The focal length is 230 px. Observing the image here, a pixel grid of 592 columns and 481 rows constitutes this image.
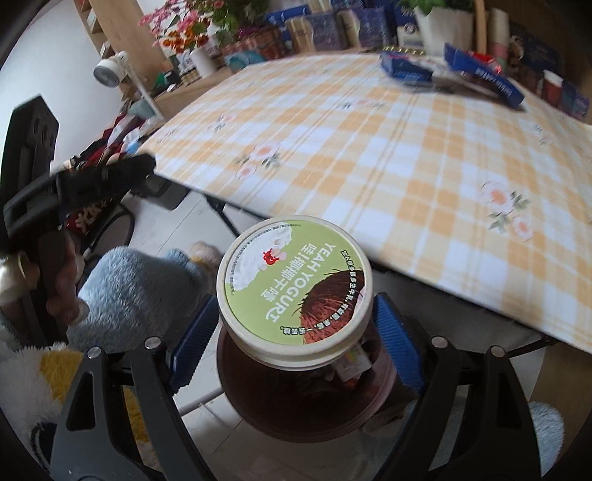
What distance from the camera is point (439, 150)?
19.7cm

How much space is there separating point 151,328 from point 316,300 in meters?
0.301

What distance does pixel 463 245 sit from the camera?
14.1 cm

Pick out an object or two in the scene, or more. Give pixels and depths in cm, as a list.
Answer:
- yogurt tub (293,281): 11.2 cm

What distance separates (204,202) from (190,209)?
3.44 inches

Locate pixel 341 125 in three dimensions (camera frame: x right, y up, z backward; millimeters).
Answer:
(57, 141, -260)

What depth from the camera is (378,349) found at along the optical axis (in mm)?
400

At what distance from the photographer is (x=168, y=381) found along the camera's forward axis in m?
0.058

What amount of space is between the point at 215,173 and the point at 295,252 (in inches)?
8.05

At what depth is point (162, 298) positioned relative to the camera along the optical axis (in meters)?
0.332

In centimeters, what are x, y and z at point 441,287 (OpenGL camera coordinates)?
(10.0, -3.5, -13.2)

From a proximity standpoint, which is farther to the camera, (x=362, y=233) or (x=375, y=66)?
(x=375, y=66)

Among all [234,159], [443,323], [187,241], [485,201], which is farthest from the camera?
[187,241]

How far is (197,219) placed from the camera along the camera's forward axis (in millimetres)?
1004

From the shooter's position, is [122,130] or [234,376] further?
[122,130]

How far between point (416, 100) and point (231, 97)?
15.78 inches

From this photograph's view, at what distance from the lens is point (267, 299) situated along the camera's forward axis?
0.352 feet

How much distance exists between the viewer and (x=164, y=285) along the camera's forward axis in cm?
35.7
